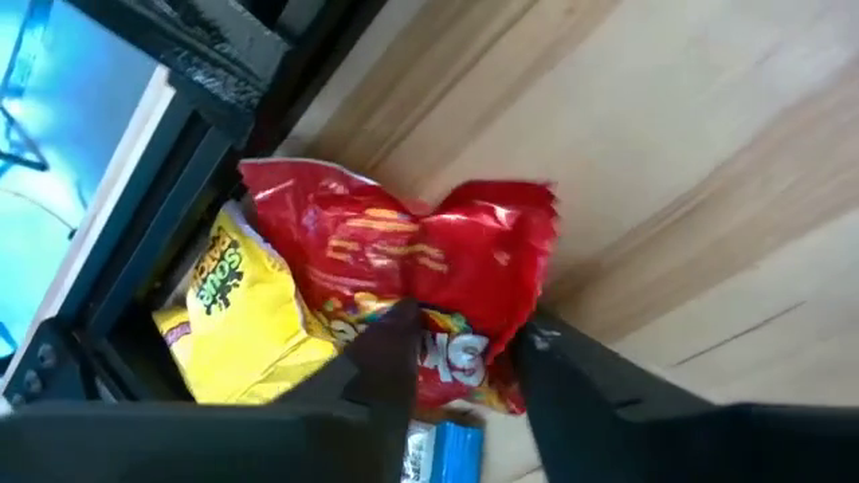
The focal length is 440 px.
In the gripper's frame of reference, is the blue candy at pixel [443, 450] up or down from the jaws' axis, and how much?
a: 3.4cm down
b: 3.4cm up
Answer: a
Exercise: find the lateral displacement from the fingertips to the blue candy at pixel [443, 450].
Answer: 0.7cm to the left
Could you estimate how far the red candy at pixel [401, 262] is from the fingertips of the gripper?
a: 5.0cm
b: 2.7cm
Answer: b
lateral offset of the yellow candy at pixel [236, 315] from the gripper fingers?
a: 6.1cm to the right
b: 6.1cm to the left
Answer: b
